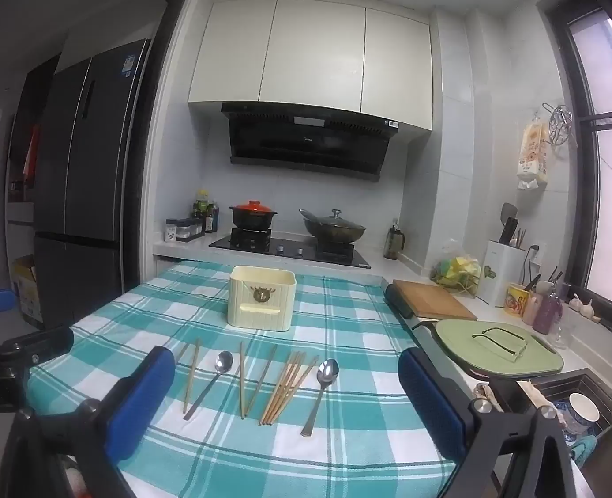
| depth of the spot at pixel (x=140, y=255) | 100.8 centimeters |
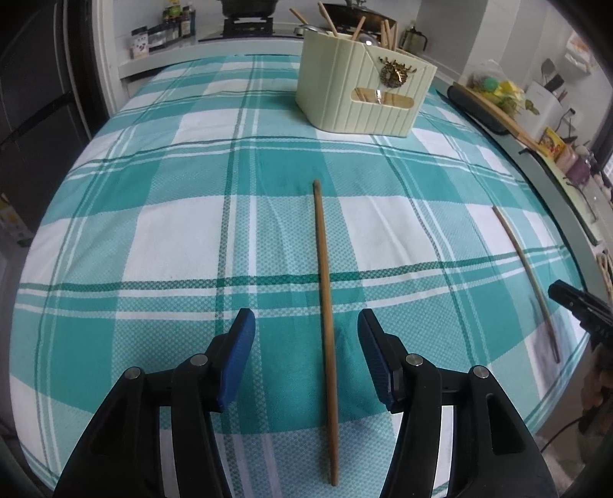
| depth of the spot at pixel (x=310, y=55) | 21.2 centimeters |
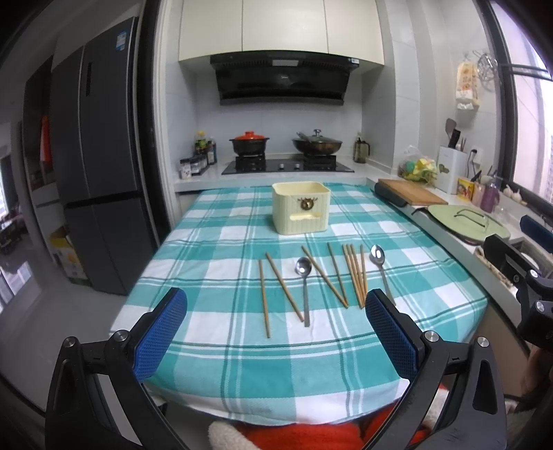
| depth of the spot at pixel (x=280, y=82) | 112.2 centimeters |
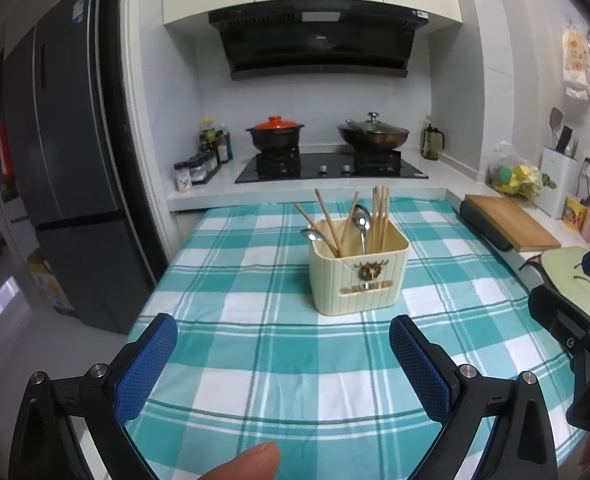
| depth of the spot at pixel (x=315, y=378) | 31.8 centimeters |
